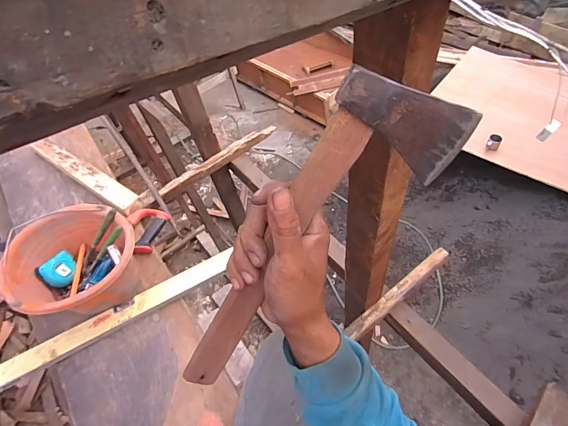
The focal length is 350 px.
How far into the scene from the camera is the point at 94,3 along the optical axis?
12.3 centimetres

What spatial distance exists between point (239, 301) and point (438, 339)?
622 millimetres

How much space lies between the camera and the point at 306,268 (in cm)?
27.2

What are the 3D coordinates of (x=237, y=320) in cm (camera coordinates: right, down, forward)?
(-4.1, 9.9, 32.9)

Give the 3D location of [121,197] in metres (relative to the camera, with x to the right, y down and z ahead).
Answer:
(-0.444, -0.043, 1.030)

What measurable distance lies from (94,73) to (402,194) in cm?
42.9

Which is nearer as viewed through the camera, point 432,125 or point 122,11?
point 122,11

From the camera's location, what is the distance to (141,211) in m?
1.014

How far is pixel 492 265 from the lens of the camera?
2.230 meters

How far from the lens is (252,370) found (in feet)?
2.351

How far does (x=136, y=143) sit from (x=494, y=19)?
235.8 centimetres

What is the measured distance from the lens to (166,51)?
14.4 centimetres

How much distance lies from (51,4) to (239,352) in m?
0.715

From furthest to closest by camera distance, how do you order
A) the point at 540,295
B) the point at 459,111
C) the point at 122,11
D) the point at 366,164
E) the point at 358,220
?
the point at 540,295 → the point at 358,220 → the point at 366,164 → the point at 459,111 → the point at 122,11

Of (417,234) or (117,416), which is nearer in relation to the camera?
(117,416)

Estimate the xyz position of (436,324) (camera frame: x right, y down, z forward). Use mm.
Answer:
(1023, 747, 2276)

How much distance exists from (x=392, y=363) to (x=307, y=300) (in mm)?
2459

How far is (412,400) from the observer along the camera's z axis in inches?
84.93

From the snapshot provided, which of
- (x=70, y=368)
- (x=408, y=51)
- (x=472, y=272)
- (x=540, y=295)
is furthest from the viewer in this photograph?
(x=472, y=272)

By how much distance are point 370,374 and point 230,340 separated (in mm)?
137

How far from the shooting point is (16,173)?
118.2 cm

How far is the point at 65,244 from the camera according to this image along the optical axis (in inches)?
34.44
